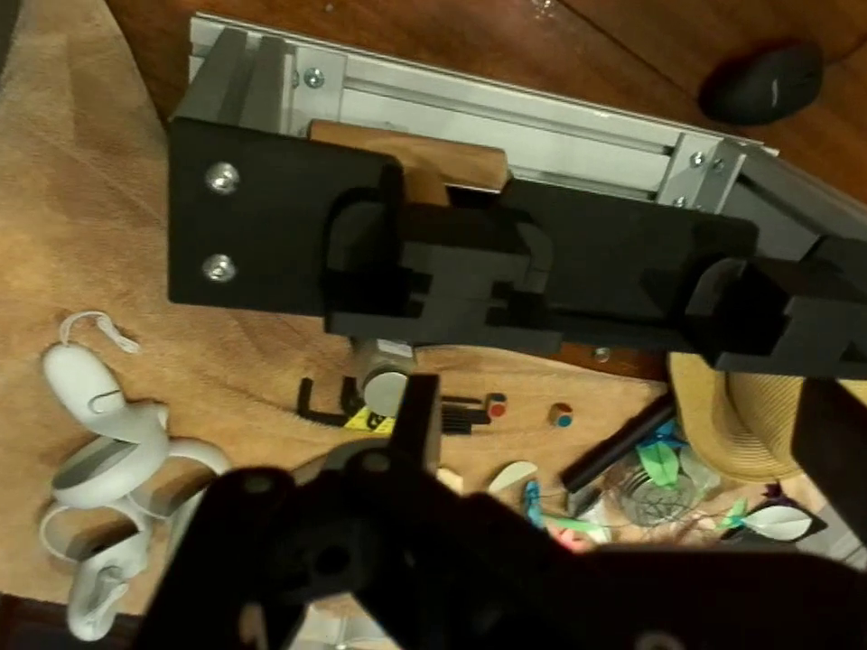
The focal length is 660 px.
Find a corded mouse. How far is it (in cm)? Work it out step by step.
Position in the image: (763, 87)
Edge pixels: (701, 107), (822, 70)
Size in pixels = sqrt((822 - 701)^2 + (107 - 70)^2) = 127 px
True size ≈ 10.6 cm
Depth = focal length * true size / size in pixels = 660 * 10.6 / 127 = 55.1 cm
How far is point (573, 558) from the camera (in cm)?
8.5
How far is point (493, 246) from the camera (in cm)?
25.8
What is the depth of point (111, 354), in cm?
56.3
